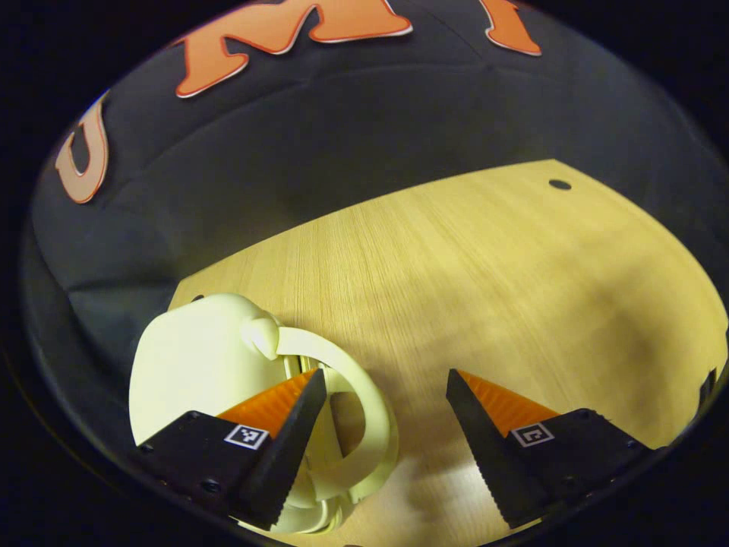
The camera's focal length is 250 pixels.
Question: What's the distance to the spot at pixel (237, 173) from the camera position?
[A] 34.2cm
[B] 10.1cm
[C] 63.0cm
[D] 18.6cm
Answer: [A] 34.2cm

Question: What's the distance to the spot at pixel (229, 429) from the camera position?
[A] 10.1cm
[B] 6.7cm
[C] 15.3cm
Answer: [B] 6.7cm

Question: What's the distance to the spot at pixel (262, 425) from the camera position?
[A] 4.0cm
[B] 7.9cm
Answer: [B] 7.9cm

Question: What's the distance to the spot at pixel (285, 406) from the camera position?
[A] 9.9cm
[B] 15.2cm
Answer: [A] 9.9cm

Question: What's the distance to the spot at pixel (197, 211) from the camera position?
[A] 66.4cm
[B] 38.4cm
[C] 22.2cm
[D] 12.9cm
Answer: [B] 38.4cm

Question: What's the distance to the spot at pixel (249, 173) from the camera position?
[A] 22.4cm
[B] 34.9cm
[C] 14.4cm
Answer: [B] 34.9cm

